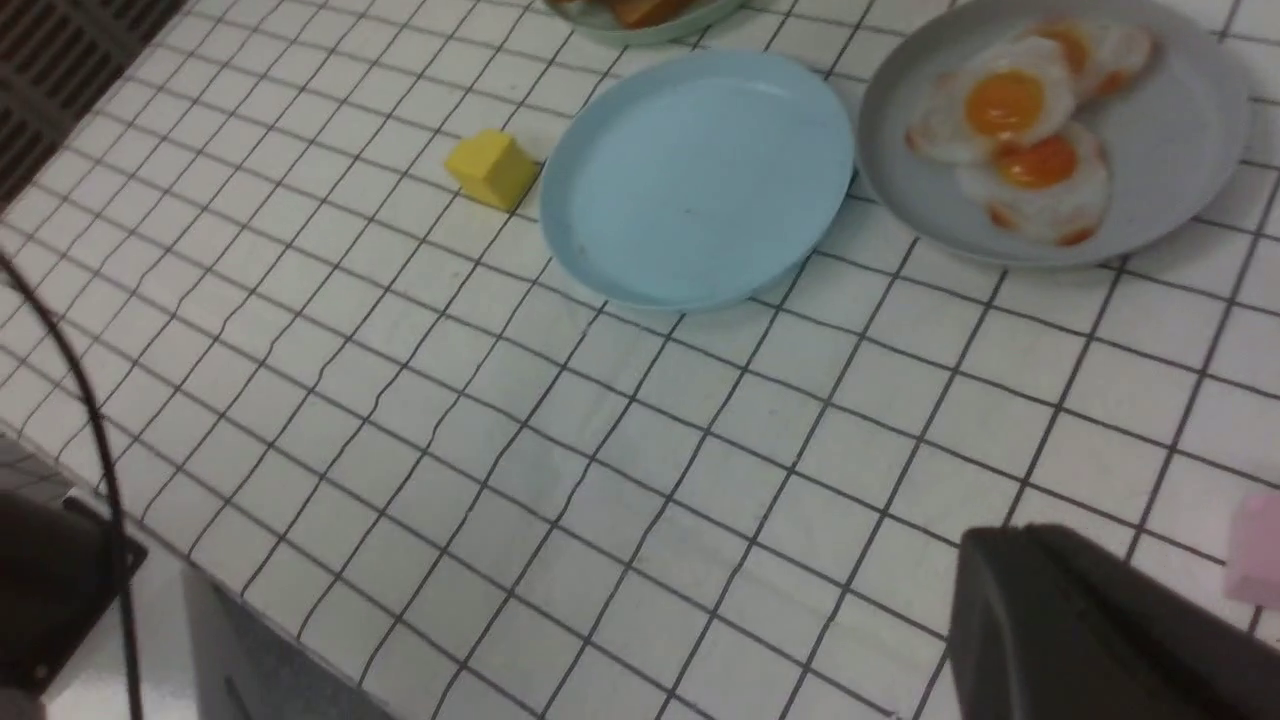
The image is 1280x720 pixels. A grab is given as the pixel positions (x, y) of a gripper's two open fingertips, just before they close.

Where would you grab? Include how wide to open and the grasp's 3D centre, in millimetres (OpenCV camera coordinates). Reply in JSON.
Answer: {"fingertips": [[453, 208], [542, 149]], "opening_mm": 68, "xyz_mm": [-103, -126, 578]}

